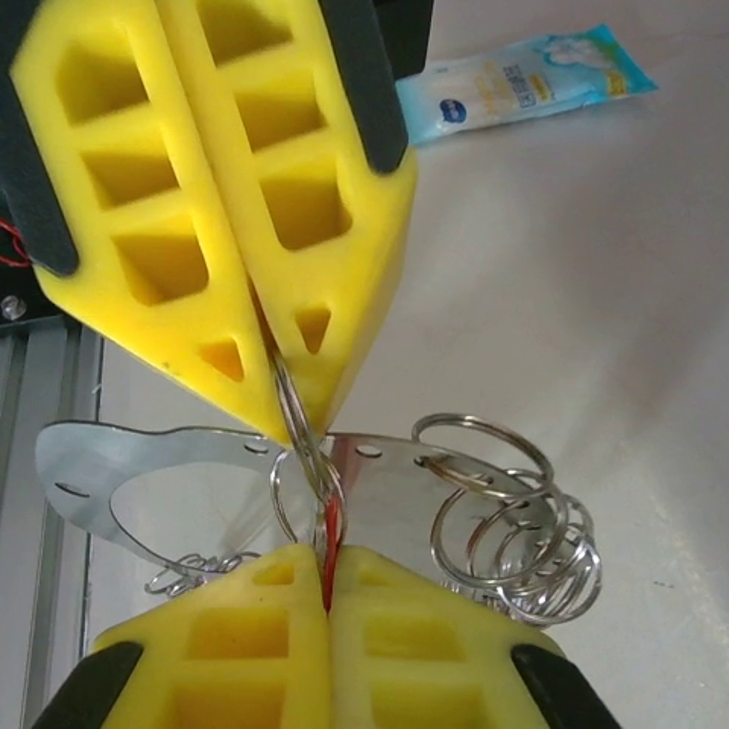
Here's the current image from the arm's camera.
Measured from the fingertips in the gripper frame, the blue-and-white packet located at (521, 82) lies 0.129 meters to the right, 0.063 meters up and 0.367 meters forward.
